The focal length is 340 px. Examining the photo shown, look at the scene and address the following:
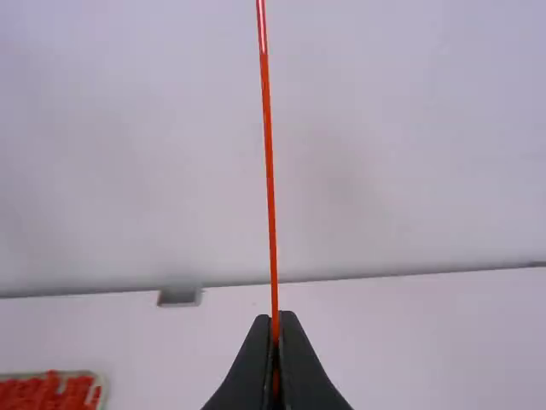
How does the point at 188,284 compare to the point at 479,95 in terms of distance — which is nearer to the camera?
the point at 479,95

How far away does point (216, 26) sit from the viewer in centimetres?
30.8

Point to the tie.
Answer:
(269,154)

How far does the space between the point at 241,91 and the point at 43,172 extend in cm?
26.0

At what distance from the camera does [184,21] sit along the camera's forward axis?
304mm

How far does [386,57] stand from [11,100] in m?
0.385

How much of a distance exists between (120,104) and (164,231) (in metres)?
0.182

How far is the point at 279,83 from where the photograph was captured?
1.126 feet

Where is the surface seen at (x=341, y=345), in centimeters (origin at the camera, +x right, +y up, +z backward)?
(8.9, -18.0, -44.1)

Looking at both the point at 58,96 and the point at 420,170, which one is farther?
the point at 420,170

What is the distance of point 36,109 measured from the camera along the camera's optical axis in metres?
0.348

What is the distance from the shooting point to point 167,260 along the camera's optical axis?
1.647 ft

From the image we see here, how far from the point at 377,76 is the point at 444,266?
34.5cm

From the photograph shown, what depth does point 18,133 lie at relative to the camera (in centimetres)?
36.4

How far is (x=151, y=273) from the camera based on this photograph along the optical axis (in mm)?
520

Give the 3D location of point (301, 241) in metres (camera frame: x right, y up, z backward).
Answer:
(0.040, -0.047, -0.488)

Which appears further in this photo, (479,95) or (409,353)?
(409,353)

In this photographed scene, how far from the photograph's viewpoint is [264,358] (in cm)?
6.7
